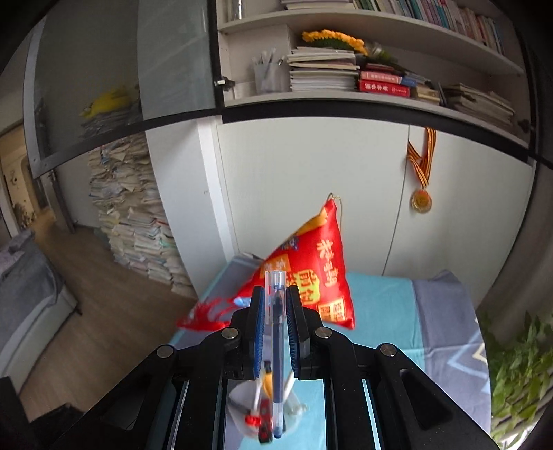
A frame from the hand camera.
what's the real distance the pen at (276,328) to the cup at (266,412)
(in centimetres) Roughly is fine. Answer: about 15 centimetres
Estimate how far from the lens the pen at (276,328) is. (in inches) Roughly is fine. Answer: about 4 inches
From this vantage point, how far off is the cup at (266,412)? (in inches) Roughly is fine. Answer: about 7 inches
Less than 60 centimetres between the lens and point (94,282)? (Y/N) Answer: N
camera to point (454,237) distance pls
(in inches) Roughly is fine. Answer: about 19 inches
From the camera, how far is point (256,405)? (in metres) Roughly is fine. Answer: about 0.18 metres
